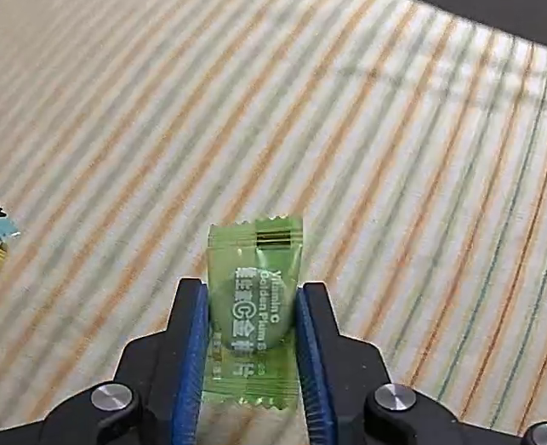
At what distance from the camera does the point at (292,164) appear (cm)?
Approximately 18.4 centimetres.
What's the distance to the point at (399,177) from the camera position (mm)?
Depth: 179 millimetres.
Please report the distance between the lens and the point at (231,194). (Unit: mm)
Estimated at 180 millimetres.
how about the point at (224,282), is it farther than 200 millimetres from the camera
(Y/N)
N
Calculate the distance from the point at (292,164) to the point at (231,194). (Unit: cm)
It's about 2.4 centimetres.
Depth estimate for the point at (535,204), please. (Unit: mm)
Somewhere near 170 millimetres.
